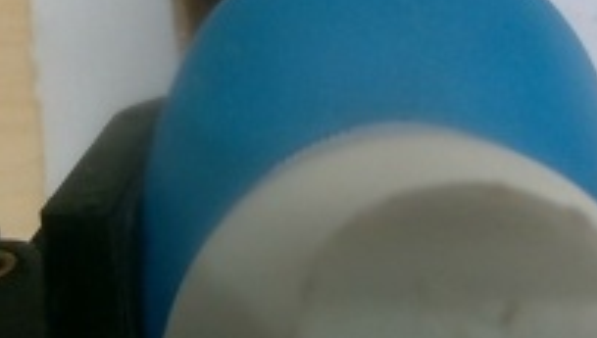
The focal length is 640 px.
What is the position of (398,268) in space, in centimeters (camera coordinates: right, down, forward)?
(0.8, 0.8, 5.5)

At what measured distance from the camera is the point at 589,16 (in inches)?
14.65

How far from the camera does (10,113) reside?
419 mm

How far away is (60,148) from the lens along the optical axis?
0.405m

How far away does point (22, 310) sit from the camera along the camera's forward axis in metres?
0.064

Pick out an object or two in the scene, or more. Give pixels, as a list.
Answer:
- bottle (374, 86)

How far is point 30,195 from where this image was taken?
427 millimetres

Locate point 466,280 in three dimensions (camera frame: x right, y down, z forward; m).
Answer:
(0.014, 0.009, 0.055)

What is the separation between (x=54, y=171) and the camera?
408mm

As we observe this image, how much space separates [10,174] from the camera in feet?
1.399

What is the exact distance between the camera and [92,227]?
72mm
